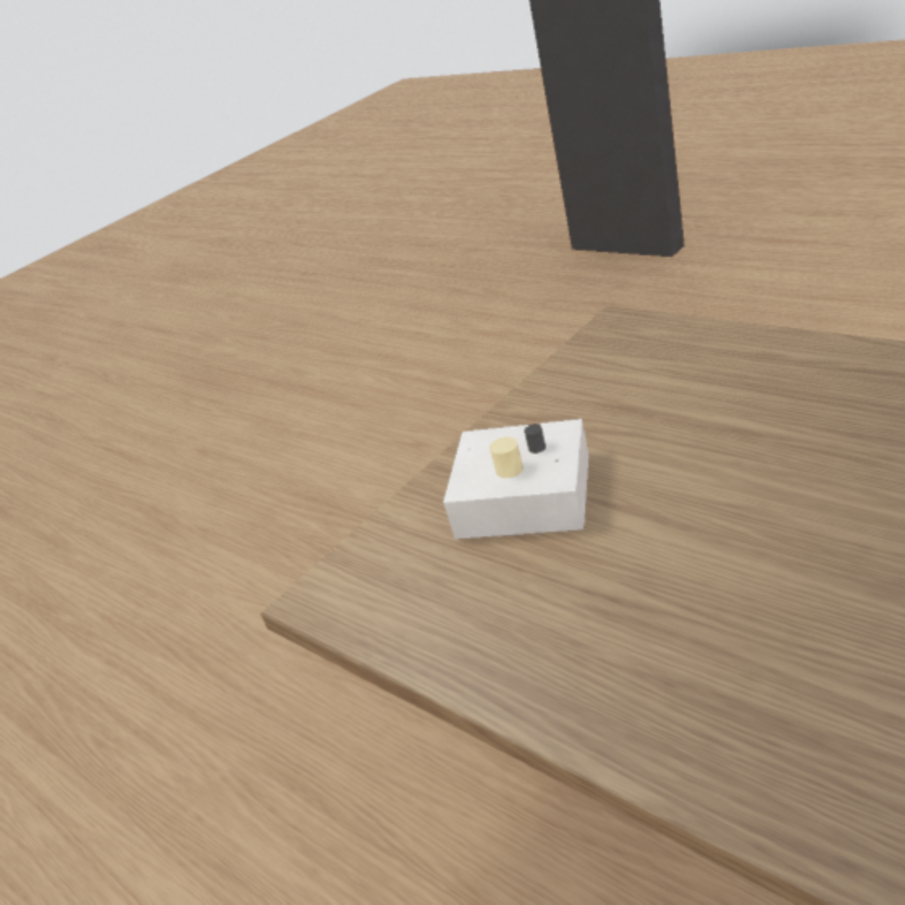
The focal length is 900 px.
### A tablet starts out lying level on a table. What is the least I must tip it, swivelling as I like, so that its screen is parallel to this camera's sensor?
57 deg

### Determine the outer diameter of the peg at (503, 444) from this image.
3.5 centimeters

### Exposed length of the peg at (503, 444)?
3.7 centimeters

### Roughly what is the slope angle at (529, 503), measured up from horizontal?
88 deg

